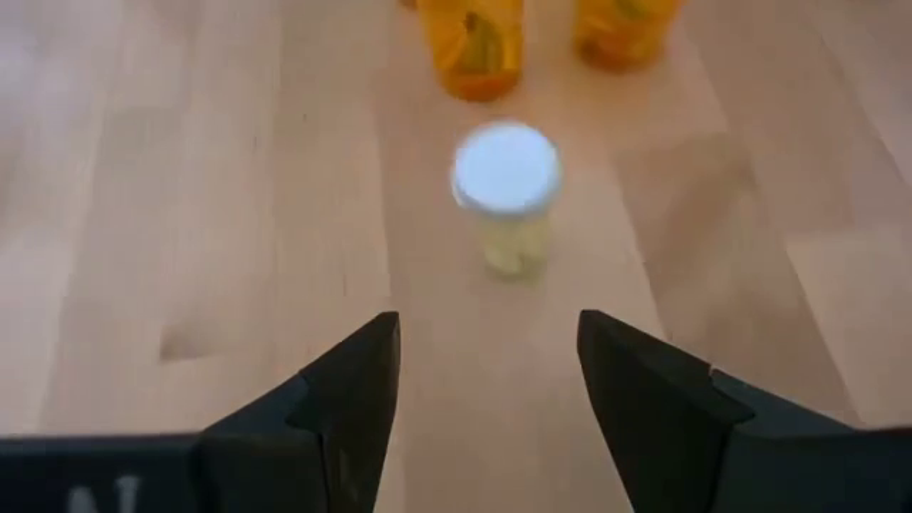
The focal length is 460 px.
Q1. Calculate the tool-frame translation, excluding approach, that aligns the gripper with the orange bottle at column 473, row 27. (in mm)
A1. left by 5; up by 74

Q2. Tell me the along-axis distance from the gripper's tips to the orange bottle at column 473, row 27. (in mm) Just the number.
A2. 87

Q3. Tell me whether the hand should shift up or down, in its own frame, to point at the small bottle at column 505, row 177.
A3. up

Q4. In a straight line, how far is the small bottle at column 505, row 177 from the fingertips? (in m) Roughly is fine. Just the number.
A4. 0.04

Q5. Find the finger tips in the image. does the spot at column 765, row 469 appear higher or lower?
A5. Lower.

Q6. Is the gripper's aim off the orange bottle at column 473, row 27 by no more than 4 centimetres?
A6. No.

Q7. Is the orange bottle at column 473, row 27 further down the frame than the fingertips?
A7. No.

